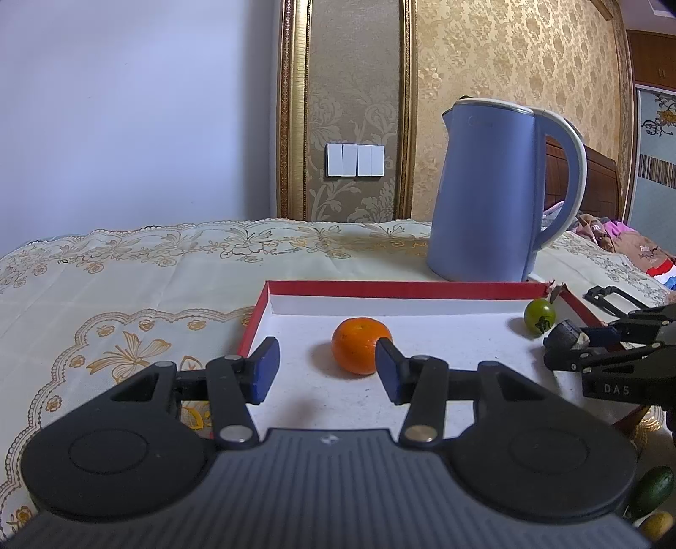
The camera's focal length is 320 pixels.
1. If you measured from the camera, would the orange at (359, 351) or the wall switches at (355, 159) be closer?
The closer one is the orange.
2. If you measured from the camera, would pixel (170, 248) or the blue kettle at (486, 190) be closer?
The closer one is the blue kettle at (486, 190).
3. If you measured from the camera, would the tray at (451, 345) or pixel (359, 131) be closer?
The closer one is the tray at (451, 345).
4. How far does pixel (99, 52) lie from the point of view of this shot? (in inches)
About 20.8 inches from the camera.
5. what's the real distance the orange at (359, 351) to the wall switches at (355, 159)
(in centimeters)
approx 71.6 centimeters
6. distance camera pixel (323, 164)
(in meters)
0.810 meters or so.
